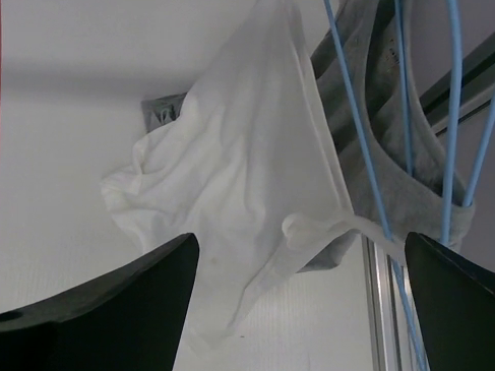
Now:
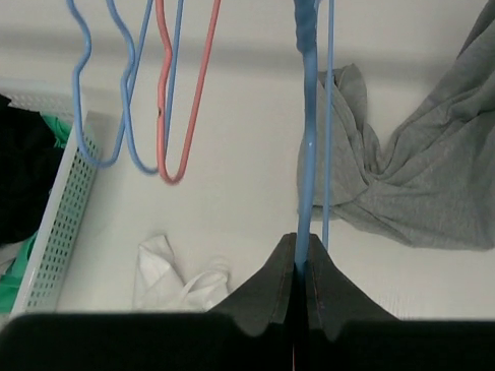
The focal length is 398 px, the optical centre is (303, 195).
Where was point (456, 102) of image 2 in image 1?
hidden
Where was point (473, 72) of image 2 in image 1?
hidden
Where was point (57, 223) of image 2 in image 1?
out of view
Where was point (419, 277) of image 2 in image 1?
[275, 302]
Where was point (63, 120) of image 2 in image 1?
out of view
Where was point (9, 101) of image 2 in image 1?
out of view
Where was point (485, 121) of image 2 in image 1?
hidden
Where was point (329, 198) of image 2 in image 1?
hidden
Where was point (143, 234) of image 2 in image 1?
out of view
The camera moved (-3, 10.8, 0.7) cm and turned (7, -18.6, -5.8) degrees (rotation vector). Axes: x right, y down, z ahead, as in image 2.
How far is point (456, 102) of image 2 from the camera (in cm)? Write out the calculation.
In image 1: hidden, so can't triangulate
Depth ≈ 48.6 cm
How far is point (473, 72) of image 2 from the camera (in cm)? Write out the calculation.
In image 1: hidden, so can't triangulate
Depth ≈ 44.1 cm
